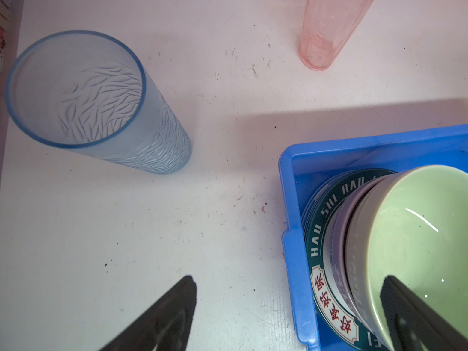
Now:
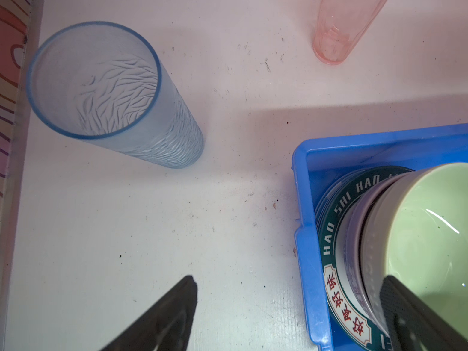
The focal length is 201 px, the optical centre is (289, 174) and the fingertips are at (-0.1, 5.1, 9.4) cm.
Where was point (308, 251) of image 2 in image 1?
[295, 253]
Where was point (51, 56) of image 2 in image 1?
[32, 64]
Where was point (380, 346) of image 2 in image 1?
[367, 343]
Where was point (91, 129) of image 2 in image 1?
[74, 137]
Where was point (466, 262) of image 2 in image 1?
[445, 258]
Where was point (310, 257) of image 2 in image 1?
[297, 259]
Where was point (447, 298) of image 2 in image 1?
[428, 293]
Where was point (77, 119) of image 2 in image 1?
[59, 128]
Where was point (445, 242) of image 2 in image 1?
[425, 240]
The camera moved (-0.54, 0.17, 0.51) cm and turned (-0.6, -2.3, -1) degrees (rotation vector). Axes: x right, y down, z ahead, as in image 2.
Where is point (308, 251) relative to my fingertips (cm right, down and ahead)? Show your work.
In image 1: (295, 253)
Lens distortion: small
Without the rotation = (295, 253) rotated by (0.6, 2.3, 1) degrees = (302, 251)
Shift in x = 302 - 308 = -6 px, too small to triangulate
Estimated depth ≈ 17.9 cm
Right of the camera ≈ 1.7 cm
Down from the camera ≈ 6.4 cm
Offset = (right, down, depth) - fingertips = (1.7, 6.4, 17.9) - (-0.1, 5.1, 9.4) = (1.8, 1.3, 8.5) cm
Would the fingertips close on that exact spot? no
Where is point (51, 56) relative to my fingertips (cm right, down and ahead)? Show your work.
In image 1: (32, 64)
Lens distortion: small
Without the rotation = (32, 64) rotated by (0.6, 2.3, 1) degrees = (53, 62)
Shift in y = 62 - 56 = 6 px, too small to triangulate
Estimated depth ≈ 14.1 cm
Right of the camera ≈ -16.7 cm
Down from the camera ≈ -7.7 cm
Offset = (right, down, depth) - fingertips = (-16.7, -7.7, 14.1) - (-0.1, 5.1, 9.4) = (-16.6, -12.8, 4.7) cm
Would the fingertips close on that exact spot? no
